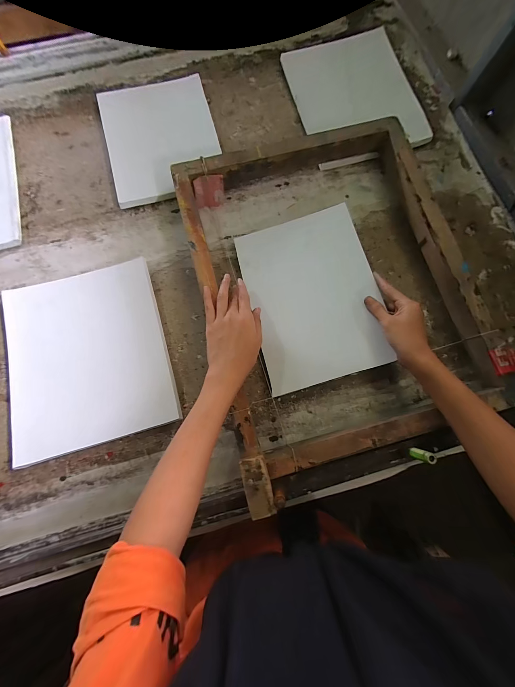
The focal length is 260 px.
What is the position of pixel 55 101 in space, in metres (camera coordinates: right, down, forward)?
(-0.413, -0.493, 0.540)

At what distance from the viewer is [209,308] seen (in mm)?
378

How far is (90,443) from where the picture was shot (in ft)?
1.291

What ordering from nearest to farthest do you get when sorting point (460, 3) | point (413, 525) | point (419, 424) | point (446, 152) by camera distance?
point (419, 424)
point (446, 152)
point (460, 3)
point (413, 525)

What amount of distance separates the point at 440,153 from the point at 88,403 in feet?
2.514

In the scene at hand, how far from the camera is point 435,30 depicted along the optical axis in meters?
0.833

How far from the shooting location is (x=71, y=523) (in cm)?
37.6

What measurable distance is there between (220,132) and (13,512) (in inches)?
28.38

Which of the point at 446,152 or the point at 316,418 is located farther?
the point at 446,152

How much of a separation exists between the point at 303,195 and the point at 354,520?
4.165ft

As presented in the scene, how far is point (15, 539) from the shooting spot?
1.220 ft

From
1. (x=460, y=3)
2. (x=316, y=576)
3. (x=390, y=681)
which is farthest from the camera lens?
(x=460, y=3)

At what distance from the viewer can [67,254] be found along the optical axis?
46.5 centimetres

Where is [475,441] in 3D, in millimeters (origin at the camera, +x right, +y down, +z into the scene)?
(249, 112, 303)

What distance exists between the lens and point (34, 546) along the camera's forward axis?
365mm

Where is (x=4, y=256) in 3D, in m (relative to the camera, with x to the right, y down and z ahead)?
(-0.443, -0.152, 0.463)

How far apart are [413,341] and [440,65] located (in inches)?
41.08

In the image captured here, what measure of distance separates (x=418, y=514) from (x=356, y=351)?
104.9 centimetres

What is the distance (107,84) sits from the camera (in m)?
0.547

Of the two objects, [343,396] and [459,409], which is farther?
[343,396]

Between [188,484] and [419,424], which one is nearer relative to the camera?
[188,484]

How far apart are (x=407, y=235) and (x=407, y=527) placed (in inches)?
44.48

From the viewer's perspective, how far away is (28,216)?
477 millimetres
